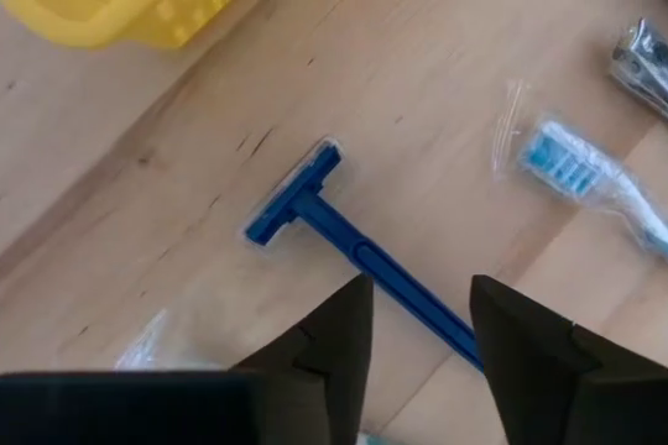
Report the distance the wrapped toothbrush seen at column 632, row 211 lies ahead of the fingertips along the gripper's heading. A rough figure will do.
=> Roughly 6 centimetres
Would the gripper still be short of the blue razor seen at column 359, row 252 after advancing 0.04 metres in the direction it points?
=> No
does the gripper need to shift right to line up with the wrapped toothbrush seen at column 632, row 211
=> Yes
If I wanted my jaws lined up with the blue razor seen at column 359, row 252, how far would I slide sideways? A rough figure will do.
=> 2 centimetres left
